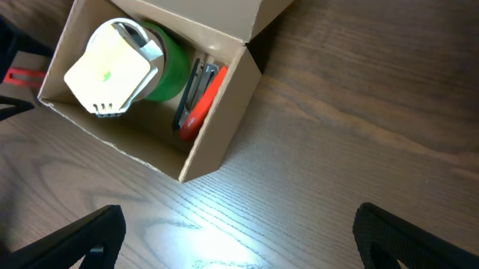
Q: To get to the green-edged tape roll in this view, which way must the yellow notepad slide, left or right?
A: right
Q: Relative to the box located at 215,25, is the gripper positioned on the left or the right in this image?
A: right
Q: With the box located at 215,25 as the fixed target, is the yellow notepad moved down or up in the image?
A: up
